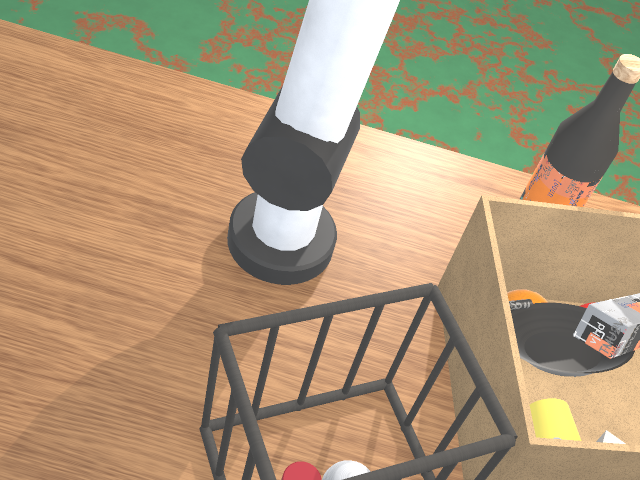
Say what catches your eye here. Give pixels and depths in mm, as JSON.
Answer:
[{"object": "plate", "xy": [557, 342], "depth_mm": 898}]

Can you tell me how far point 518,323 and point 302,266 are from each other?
0.258 m

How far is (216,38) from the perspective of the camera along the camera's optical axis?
236.4 cm

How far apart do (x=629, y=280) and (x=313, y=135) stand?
46.3cm

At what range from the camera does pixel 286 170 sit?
0.854 metres

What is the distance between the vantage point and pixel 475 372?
2.360ft

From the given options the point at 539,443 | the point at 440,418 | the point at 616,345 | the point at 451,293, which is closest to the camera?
the point at 539,443

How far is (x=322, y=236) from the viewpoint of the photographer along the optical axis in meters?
1.002

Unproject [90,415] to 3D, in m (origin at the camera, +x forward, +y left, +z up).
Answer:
(0.834, 0.236, -0.181)

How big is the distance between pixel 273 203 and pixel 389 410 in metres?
0.264

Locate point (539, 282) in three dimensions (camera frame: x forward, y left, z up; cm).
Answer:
(101.6, -27.6, -5.3)

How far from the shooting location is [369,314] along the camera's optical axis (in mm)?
981

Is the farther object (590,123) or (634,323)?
(590,123)

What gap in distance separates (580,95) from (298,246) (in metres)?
1.803

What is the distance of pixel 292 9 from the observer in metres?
2.527

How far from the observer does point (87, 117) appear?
3.644 feet

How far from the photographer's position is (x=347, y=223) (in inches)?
42.17
